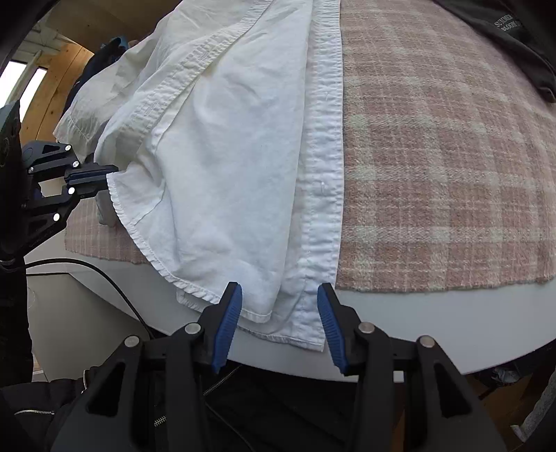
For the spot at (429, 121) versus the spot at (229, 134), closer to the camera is the spot at (429, 121).
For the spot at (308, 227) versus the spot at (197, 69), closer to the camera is the spot at (308, 227).
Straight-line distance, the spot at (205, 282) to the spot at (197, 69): 209 millimeters.
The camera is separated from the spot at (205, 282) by 148 millimeters.
